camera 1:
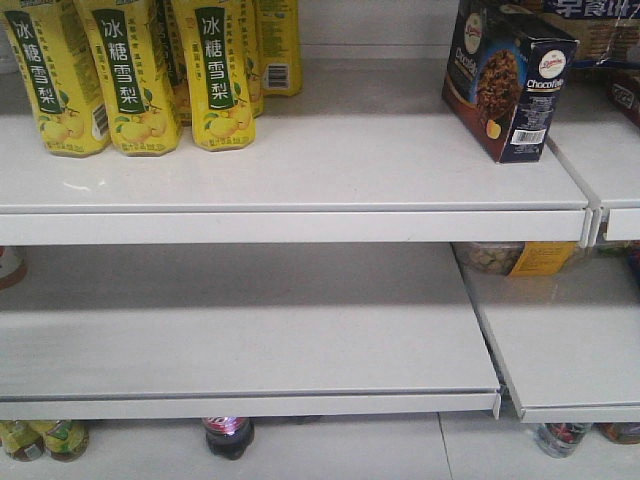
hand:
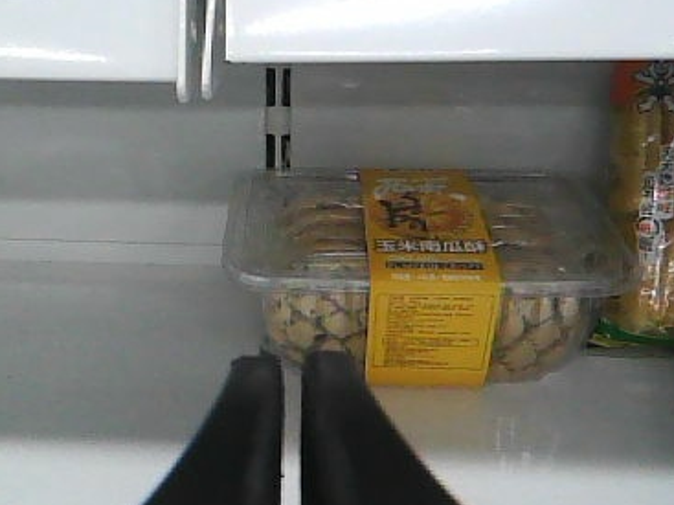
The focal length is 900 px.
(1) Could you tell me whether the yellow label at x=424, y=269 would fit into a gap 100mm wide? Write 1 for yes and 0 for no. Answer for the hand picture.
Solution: 1
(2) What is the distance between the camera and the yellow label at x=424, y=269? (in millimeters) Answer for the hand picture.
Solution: 526
